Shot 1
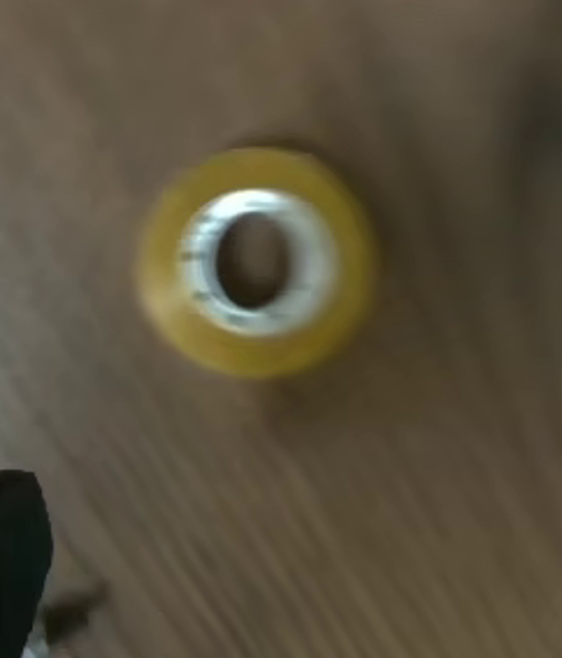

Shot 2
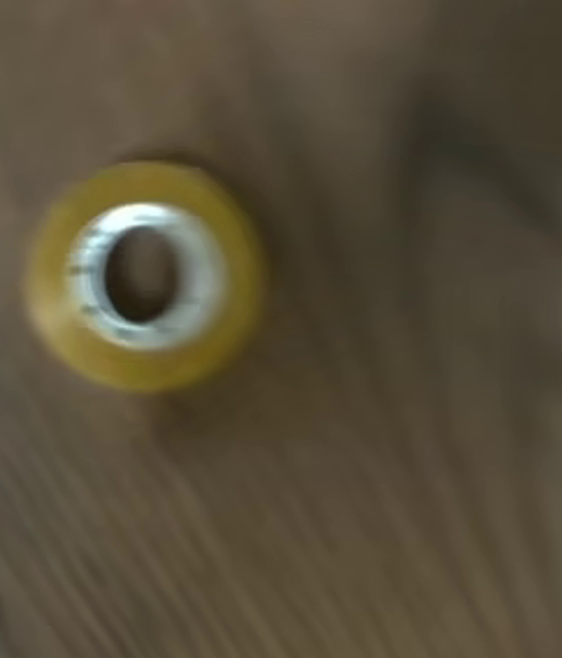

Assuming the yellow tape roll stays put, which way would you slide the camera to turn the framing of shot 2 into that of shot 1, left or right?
Left
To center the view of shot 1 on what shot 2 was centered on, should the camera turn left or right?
Right
